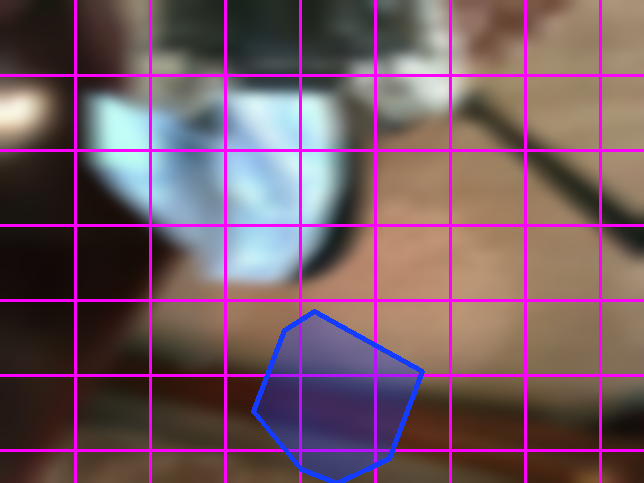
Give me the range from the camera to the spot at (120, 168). Somewhere near 32.5 centimetres.
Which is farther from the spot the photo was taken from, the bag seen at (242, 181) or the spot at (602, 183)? The spot at (602, 183) is further.
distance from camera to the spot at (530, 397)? About 77.3 centimetres.
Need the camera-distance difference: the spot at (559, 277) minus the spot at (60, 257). I'd say -14.7 centimetres.
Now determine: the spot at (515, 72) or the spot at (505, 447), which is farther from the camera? The spot at (505, 447), by depth.
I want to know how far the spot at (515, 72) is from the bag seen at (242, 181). 40.4 centimetres
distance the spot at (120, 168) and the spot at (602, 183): About 65.7 centimetres apart.
